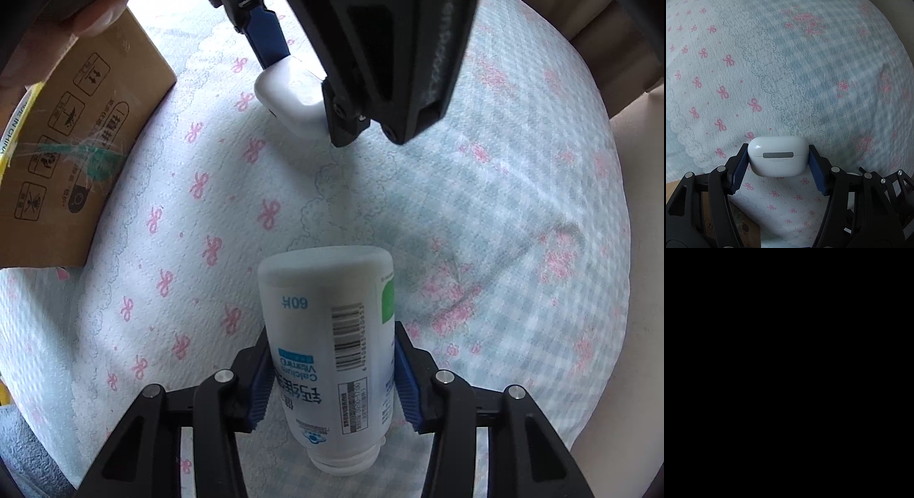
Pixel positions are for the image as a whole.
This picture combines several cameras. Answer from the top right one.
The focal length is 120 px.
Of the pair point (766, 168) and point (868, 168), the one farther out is point (868, 168).
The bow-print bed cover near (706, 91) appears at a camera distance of 4 in.
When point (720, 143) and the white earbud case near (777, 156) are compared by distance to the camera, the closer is the white earbud case near (777, 156).
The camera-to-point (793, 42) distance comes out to 4 in.
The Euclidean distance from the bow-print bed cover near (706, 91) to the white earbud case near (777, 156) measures 4 in.
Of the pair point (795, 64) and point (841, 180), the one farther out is point (795, 64).
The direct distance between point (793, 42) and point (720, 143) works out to 6 in.
